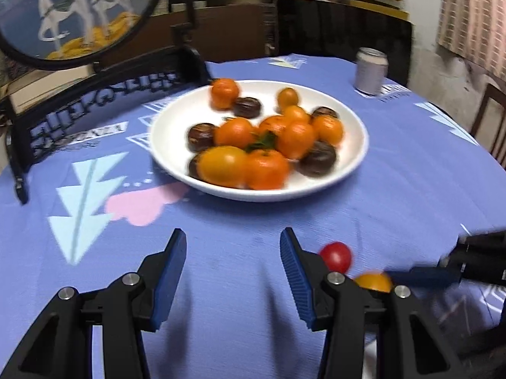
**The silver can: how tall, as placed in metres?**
0.086 meters

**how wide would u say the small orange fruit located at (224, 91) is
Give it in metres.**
0.041 meters

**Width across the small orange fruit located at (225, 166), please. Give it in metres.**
0.038 meters

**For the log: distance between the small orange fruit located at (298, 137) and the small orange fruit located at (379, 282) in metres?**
0.136 meters

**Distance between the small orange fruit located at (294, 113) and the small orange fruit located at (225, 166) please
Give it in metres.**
0.132 meters

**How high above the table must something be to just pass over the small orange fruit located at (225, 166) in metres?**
0.055 meters

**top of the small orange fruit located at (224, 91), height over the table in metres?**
0.048 meters

